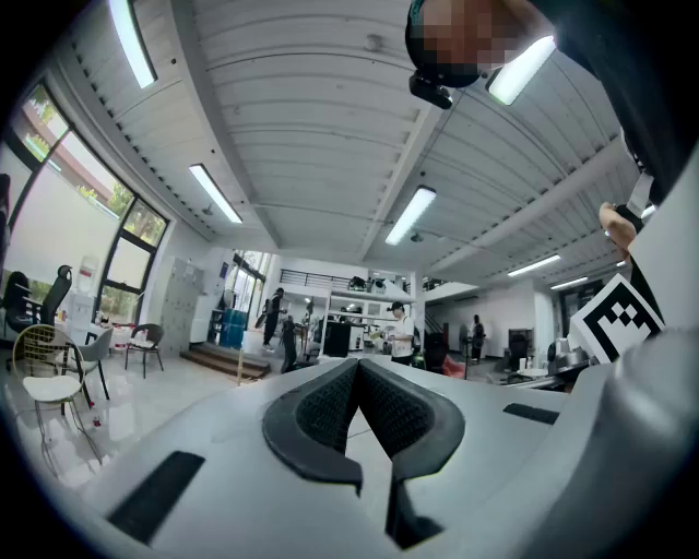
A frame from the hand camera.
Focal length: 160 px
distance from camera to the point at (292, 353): 2.27 meters
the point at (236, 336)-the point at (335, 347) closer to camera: the point at (335, 347)
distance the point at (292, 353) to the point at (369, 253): 2.60 meters
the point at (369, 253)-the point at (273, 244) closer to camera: the point at (273, 244)
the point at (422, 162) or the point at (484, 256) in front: the point at (422, 162)
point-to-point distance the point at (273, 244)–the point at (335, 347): 2.48 meters
